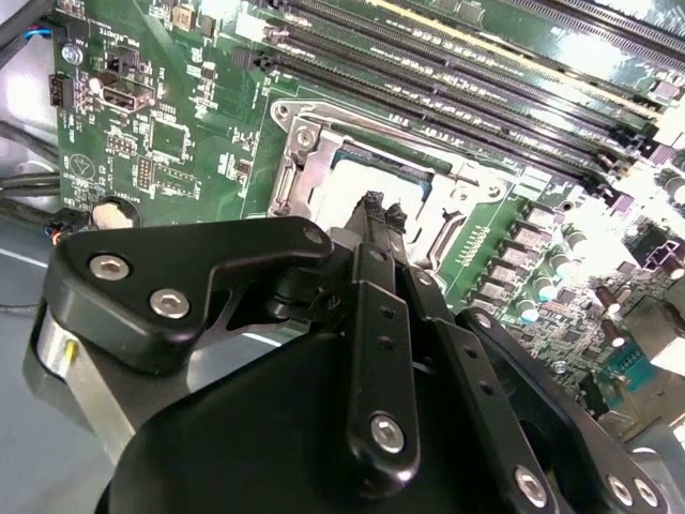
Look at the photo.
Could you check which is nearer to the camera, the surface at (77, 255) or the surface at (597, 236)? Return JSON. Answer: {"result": "surface at (77, 255)"}
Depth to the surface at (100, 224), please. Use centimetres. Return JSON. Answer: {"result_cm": 20.8}
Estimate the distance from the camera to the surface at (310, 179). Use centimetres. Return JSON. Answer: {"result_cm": 18.0}
